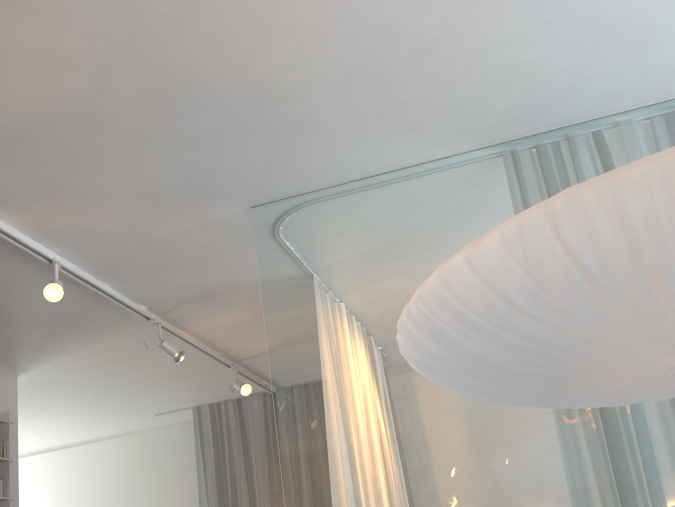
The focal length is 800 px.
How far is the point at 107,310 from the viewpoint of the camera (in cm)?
449

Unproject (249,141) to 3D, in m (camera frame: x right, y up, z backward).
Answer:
(-0.34, 0.43, -3.16)

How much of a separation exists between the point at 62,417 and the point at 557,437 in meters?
4.61

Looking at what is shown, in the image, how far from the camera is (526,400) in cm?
198

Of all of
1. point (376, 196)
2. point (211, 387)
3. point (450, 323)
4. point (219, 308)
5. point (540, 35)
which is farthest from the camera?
point (211, 387)

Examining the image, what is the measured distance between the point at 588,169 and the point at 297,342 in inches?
54.5

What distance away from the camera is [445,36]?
2743 millimetres

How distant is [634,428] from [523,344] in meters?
1.52

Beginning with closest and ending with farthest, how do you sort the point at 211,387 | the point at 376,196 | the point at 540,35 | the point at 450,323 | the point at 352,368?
the point at 450,323 → the point at 540,35 → the point at 352,368 → the point at 376,196 → the point at 211,387

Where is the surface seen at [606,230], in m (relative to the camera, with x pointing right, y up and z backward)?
(0.44, 0.04, -1.28)

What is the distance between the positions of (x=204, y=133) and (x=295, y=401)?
1108 mm

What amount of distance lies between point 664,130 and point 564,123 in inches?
15.6

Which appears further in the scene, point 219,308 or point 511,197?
point 219,308

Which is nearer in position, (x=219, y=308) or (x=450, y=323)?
(x=450, y=323)

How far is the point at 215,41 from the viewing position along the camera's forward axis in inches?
104

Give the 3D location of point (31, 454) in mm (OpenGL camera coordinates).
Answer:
(-2786, -1824, -7235)

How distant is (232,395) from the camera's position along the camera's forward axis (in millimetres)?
6441

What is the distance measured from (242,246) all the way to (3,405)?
2231 millimetres

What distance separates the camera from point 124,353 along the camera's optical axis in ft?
16.9

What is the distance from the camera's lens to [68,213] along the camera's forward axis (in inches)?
137

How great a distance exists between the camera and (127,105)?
286cm

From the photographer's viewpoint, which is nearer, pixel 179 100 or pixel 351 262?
pixel 179 100

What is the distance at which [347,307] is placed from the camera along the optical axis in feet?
10.9
